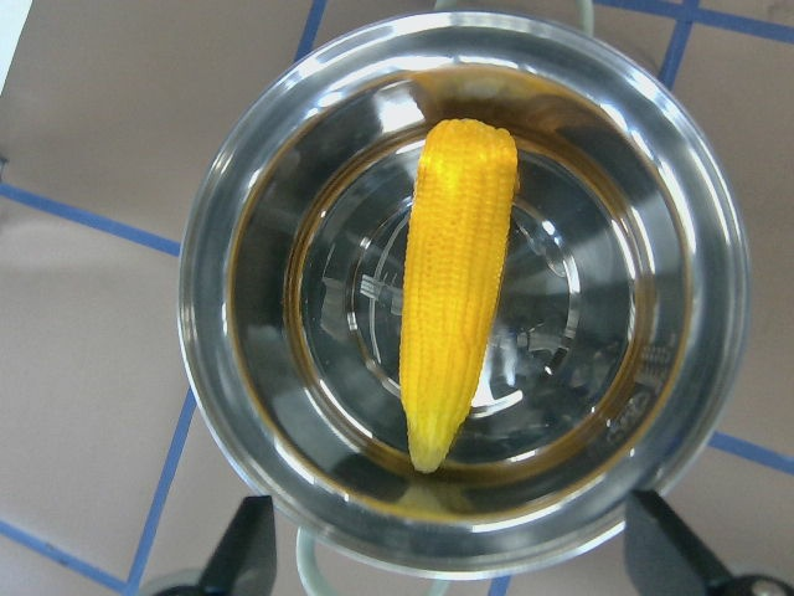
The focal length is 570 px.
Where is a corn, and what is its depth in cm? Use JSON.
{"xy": [459, 222], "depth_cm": 26.0}
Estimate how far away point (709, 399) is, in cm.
21.9
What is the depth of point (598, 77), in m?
0.22
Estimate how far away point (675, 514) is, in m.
0.13
